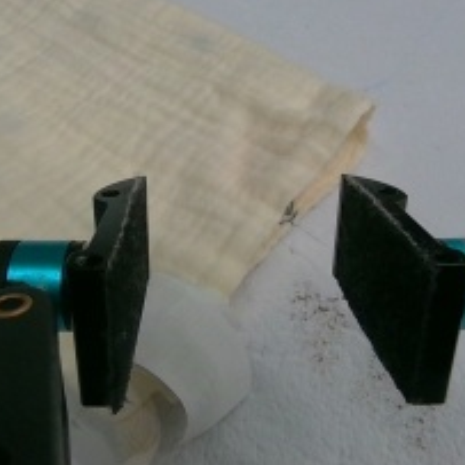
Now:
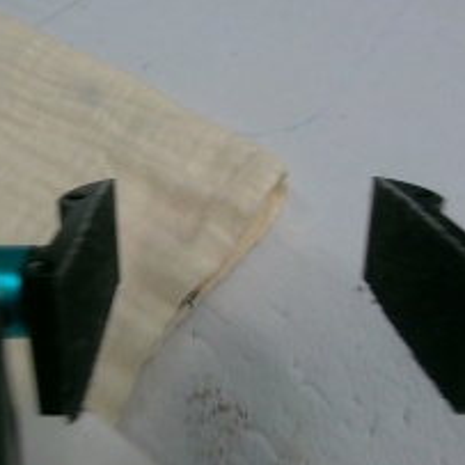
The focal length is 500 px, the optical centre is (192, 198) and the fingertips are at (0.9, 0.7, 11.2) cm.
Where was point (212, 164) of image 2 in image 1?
[309, 105]
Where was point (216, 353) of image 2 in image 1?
[314, 267]
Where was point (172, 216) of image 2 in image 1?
[272, 135]
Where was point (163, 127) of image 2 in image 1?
[268, 71]
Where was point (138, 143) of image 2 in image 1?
[244, 80]
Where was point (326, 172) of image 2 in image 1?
[399, 123]
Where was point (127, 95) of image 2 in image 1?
[234, 45]
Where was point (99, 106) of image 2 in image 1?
[209, 52]
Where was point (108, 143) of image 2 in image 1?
[216, 78]
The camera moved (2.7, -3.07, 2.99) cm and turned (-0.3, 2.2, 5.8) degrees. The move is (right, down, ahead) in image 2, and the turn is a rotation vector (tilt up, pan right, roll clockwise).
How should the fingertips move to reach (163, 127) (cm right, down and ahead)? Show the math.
Match in image 1: (268, 71)
Lens distortion: small
With the camera's turn undone = (268, 71) rotated by (0.3, -2.2, -5.8) degrees = (235, 63)
Shift in x = 235 − 163 = 72 px
Pixels from centre = 235 − 192 = 43 px
Depth = (focal length × move right − pixels from centre × move ahead) / shift = (500 × 2.7 − 43 × 2.99) / 72 = (1350 − 128.57) / 72 = 1221.43 / 72 = 17.0 cm
Right of the camera = (x − centre x) × depth / focal length = (163 − 192) × 17.0 / 500 = -1.0 cm
Down from the camera = (y − centre y) × depth / focal length = (127 − 198) × 17.0 / 500 = -2.4 cm
Offset = (right, down, depth) − fingertips = (-1.0, -2.4, 17.0) − (0.9, 0.7, 11.2) = (-1.9, -3.1, 5.8) cm
Between the fingers? no
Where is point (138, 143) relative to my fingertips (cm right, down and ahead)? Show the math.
Match in image 1: (244, 80)
Lens distortion: small
With the camera's turn undone = (244, 80) rotated by (0.3, -2.2, -5.8) degrees = (212, 74)
Shift in x = 212 − 138 = 74 px
Pixels from centre = 212 − 192 = 20 px
Depth = (focal length × move right − pixels from centre × move ahead) / shift = (500 × 2.7 − 20 × 2.99) / 74 = (1350 − 59.8) / 74 = 1290.2 / 74 = 17.4 cm
Right of the camera = (x − centre x) × depth / focal length = (138 − 192) × 17.4 / 500 = -1.9 cm
Down from the camera = (y − centre y) × depth / focal length = (143 − 198) × 17.4 / 500 = -1.9 cm
Offset = (right, down, depth) − fingertips = (-1.9, -1.9, 17.4) − (0.9, 0.7, 11.2) = (-2.8, -2.6, 6.2) cm
Between the fingers? no
